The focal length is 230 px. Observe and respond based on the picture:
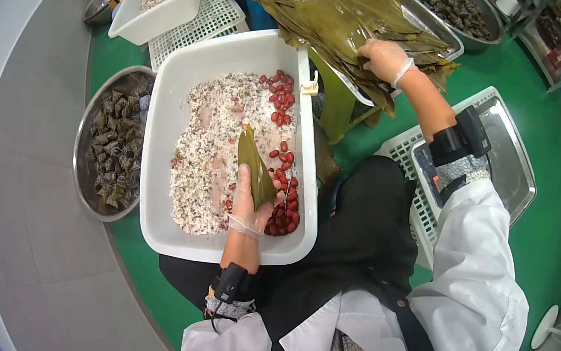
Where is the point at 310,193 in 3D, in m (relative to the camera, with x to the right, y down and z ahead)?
(0.055, 0.032, 0.413)

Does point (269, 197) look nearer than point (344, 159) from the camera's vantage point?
Yes

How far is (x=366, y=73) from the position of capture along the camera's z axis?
0.422 m

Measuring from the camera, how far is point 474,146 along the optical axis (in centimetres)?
22.6

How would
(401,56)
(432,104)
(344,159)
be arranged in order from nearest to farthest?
(432,104) → (401,56) → (344,159)

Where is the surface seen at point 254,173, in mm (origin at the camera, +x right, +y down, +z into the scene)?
(-44, -3, 387)

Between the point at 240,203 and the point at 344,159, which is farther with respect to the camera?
the point at 344,159

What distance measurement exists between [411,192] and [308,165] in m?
0.264

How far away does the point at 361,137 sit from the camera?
2.956 ft

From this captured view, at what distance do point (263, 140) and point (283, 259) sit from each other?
324 millimetres

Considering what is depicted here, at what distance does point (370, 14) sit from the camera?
402 mm

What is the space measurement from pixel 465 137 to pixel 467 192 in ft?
0.255

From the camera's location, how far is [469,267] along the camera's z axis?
0.543 feet

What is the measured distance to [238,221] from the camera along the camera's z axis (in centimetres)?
37.1

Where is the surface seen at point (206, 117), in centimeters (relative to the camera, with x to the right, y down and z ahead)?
(-22.6, -17.4, 65.1)

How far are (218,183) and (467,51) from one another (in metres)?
1.636

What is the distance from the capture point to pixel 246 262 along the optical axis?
1.200ft

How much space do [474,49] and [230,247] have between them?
1710 mm

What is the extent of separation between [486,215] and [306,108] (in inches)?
14.34

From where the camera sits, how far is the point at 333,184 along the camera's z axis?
0.860 metres

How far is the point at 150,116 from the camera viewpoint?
19.57 inches

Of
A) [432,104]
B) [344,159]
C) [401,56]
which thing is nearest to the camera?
[432,104]
